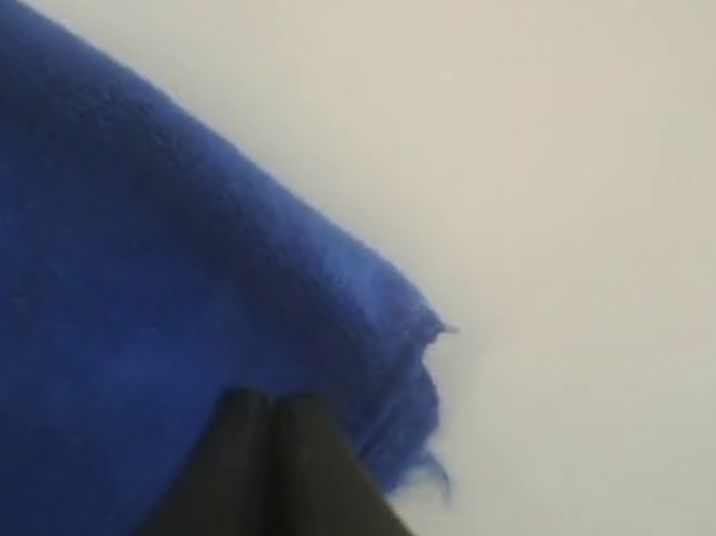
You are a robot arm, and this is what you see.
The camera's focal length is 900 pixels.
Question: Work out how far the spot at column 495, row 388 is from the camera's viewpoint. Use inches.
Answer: ~6.3 in

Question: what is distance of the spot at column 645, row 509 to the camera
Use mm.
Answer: ~162 mm

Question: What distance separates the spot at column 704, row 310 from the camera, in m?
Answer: ~0.162 m

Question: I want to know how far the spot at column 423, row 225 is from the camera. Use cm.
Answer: ~15.9 cm

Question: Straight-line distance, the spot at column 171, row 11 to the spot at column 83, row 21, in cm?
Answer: ~1.6 cm

